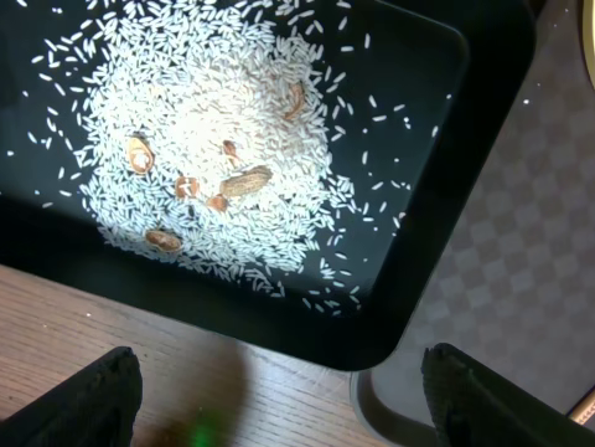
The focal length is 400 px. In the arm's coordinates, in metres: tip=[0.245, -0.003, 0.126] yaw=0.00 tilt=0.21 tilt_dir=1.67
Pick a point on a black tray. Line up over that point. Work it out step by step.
Black tray: at (466, 39)
Going straight down, the gripper lands at: (281, 225)
Offset right in the picture ≈ 0.089 m
Offset up in the picture ≈ 0.097 m
Picture right, in the arm's axes = (cos(yaw), sin(yaw)) = (cos(0.00), sin(0.00)) = (1.000, 0.000)
Picture up, in the arm's axes = (-sin(yaw), cos(yaw)) = (0.000, 1.000)
Move = offset right · picture right + offset up · picture up = 0.089 · (1.000, 0.000) + 0.097 · (0.000, 1.000) = (0.089, 0.097) m
Goal = tip + move = (0.245, -0.003) + (0.089, 0.097) = (0.334, 0.094) m
Length of the move = √(0.089² + 0.097²) = 0.132 m
Lined up before moving (within 0.02 m)? 0.132 ≥ 0.02, so no
